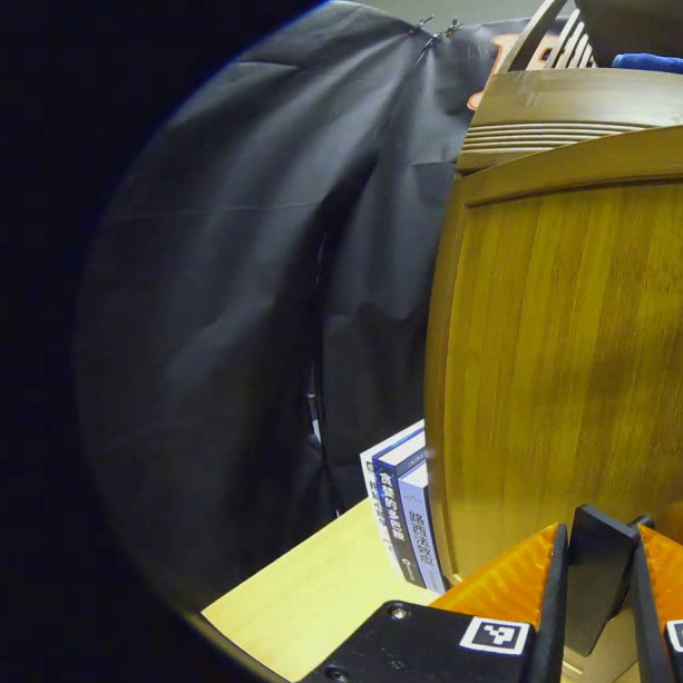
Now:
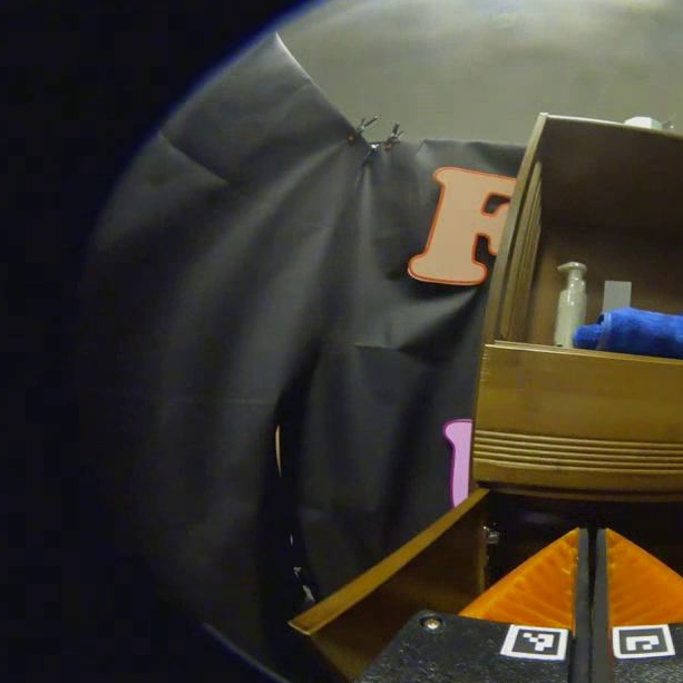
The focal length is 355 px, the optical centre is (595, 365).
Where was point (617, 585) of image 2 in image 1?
on the gripper
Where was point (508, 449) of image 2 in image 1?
[495, 138]
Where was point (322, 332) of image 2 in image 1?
[380, 158]
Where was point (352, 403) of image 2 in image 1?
[401, 217]
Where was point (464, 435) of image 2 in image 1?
hidden
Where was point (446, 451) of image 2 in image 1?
hidden
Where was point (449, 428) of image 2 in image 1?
hidden
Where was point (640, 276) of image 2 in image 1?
out of view
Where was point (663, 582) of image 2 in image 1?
on the gripper
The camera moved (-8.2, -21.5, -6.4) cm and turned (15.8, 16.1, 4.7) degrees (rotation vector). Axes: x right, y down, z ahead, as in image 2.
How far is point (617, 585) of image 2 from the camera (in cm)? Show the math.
In image 1: it moves with the camera, so can't triangulate
Estimated depth ≈ 9.9 cm
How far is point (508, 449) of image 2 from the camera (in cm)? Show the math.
In image 1: (495, 138)
Lens distortion: too large to triangulate
Estimated depth ≈ 29.7 cm
